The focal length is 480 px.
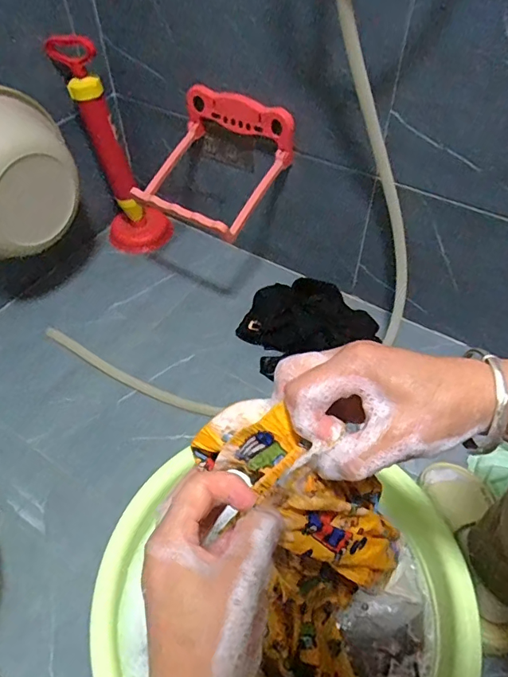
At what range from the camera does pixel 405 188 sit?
2.597ft

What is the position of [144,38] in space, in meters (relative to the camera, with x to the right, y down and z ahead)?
(-0.212, -0.579, 0.922)

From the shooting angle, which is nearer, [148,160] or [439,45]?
[439,45]

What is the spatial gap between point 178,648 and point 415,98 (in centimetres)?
73.7

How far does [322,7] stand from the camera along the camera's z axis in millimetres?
633

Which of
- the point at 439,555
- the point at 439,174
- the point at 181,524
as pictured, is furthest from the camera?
the point at 439,174

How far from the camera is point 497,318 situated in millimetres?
876

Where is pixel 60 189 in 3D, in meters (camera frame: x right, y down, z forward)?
(-0.339, -0.262, 0.837)

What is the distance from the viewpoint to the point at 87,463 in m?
0.807

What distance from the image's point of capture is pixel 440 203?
78.2 cm

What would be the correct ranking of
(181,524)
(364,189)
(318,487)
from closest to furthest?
(181,524) < (318,487) < (364,189)

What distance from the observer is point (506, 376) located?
0.268 meters

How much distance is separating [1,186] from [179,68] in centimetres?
41.1

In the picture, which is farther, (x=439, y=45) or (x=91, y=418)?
(x=91, y=418)

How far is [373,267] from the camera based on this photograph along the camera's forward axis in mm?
965

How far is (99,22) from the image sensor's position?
0.937 metres

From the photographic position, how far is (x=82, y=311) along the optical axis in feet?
3.289

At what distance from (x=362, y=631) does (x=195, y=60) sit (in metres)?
0.957

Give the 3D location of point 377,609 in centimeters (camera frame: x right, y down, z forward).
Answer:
(14.2, 31.1, 54.8)

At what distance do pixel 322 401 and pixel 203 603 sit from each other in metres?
0.116

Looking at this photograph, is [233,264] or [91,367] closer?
[91,367]

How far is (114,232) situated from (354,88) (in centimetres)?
70.2

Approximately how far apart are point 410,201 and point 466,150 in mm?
122
